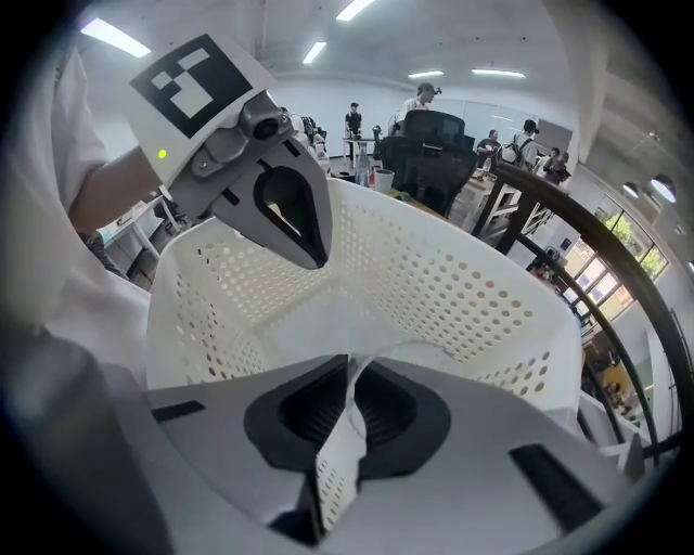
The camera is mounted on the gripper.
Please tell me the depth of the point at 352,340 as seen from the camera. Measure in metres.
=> 0.282 metres.
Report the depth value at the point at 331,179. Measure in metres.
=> 0.229 metres.
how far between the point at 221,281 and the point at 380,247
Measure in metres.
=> 0.237 metres.
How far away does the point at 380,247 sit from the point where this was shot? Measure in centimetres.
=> 22.7 centimetres.
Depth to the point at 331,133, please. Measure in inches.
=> 161.8 inches.
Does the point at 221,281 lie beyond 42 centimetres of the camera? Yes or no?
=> No.
